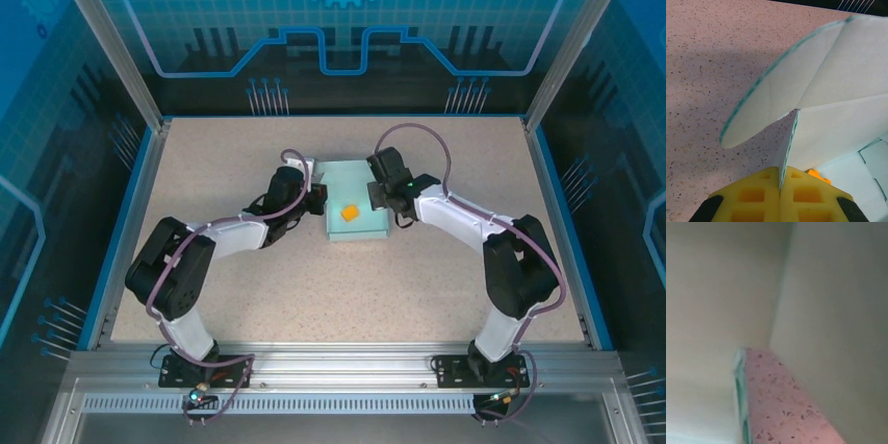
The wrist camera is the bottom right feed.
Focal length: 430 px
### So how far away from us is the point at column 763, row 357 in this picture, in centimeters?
21.4 centimeters.

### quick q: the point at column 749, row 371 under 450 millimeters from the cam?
Yes.

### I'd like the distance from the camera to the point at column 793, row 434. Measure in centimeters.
20.6 centimeters.

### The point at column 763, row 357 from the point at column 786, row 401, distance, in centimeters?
2.4 centimeters.

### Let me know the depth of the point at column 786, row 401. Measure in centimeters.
21.0 centimeters.

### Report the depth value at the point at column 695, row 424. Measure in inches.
7.2 inches.

